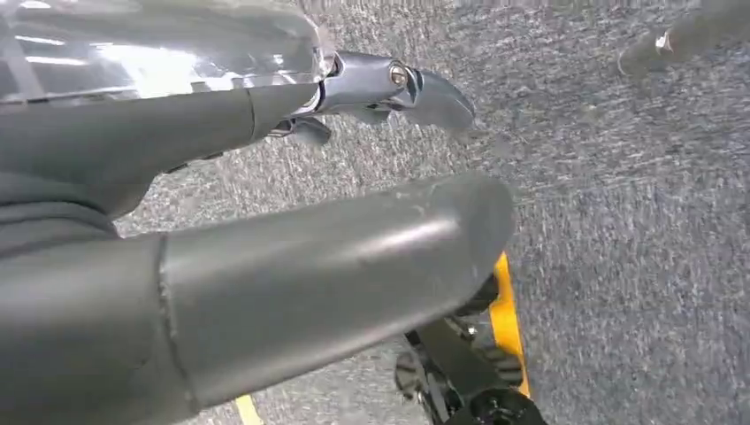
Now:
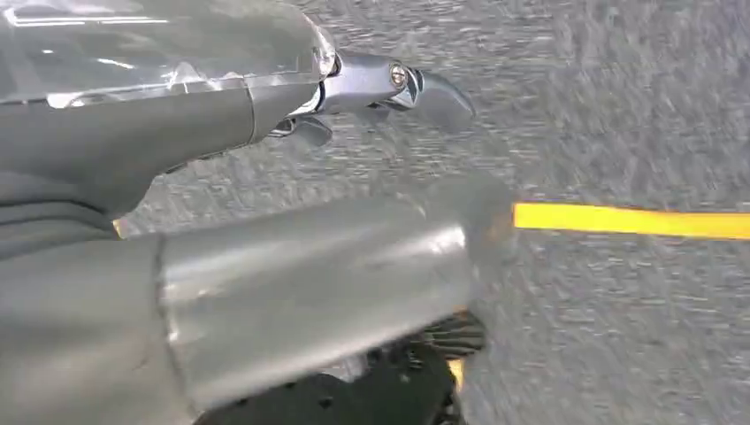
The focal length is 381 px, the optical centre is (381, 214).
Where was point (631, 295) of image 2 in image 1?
[665, 298]
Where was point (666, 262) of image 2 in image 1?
[693, 257]
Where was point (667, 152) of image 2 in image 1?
[660, 146]
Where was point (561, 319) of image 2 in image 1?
[596, 336]
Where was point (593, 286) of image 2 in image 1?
[621, 295]
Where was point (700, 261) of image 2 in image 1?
[730, 250]
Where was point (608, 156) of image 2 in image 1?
[601, 161]
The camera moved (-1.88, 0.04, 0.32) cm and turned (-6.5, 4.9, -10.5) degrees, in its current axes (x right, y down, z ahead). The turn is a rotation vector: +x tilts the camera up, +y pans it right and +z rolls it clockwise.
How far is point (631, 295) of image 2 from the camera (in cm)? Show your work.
Same point in image 1: (665, 298)
Lens distortion: small
Corrected for the turn = (665, 298) rotated by (6.5, -4.9, 10.5) degrees = (597, 294)
Shift in x = 597 - 631 = -34 px
Pixels from centre = 597 - 381 = 216 px
Depth = (focal length × move right - pixels from centre × move ahead) / shift = (381 × (-1.88) - 216 × 0.32) / (-34) = (-716.28 - 69.12) / (-34) = -785.4 / (-34) = 23.1 cm
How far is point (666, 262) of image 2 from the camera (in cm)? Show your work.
Same point in image 1: (693, 257)
Lens distortion: small
Corrected for the turn = (693, 257) rotated by (6.5, -4.9, 10.5) degrees = (630, 262)
Shift in x = 630 - 666 = -36 px
Pixels from centre = 630 - 381 = 249 px
Depth = (focal length × move right - pixels from centre × move ahead) / shift = (381 × (-1.88) - 249 × 0.32) / (-36) = (-716.28 - 79.68) / (-36) = -795.96 / (-36) = 22.1 cm
